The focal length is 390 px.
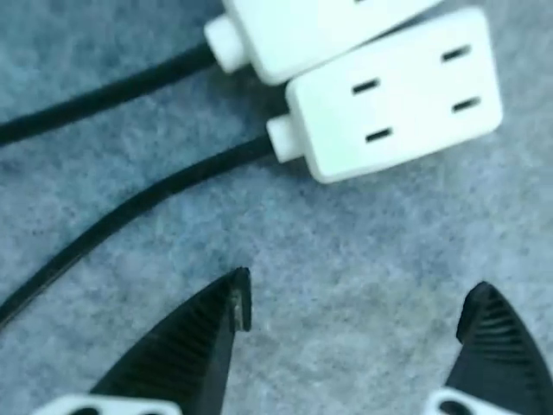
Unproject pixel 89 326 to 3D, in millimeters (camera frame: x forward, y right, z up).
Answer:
(121, -61, -37)

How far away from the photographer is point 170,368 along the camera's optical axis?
83 millimetres

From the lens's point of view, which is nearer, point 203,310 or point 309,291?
point 203,310

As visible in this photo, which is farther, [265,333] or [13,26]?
[265,333]

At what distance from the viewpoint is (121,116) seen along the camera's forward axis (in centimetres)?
10.6

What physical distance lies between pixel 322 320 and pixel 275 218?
37 mm

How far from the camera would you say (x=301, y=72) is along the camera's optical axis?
9.1 cm

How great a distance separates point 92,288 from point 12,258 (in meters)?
0.02

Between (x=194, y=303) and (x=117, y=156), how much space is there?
0.05 meters

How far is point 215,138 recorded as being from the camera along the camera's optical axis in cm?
10.9

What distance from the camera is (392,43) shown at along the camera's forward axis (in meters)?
0.09

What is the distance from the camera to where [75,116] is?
0.328 feet

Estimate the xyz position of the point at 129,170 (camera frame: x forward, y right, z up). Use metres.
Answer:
(0.110, -0.044, 0.011)

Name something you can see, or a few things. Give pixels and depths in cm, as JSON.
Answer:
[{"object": "slotted socket block", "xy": [394, 91], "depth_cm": 9.2}]

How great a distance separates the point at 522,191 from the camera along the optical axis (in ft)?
0.39

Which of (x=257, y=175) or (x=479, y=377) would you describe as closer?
(x=479, y=377)

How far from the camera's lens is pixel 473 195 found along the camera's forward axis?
0.12 m

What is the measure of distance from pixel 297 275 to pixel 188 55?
69 mm
